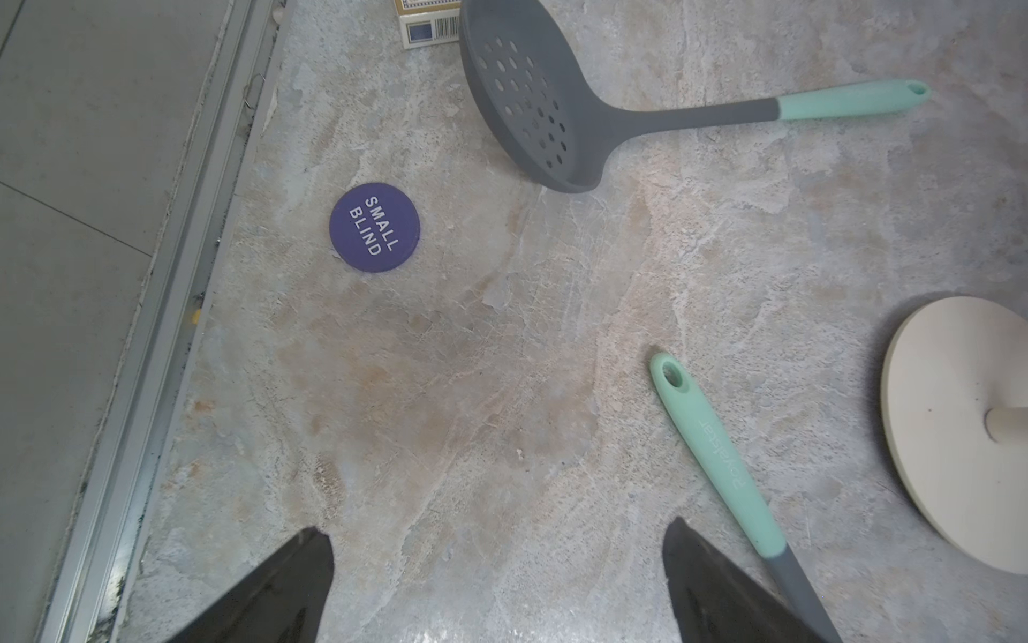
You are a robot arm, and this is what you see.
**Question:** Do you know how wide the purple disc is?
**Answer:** The real-world width of the purple disc is close to 1.8 inches.

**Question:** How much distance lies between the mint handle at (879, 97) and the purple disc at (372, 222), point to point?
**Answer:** The estimated distance from the purple disc at (372, 222) to the mint handle at (879, 97) is 12.7 inches.

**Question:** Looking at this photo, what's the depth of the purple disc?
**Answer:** Measured from the camera, the purple disc is 7.6 inches away.

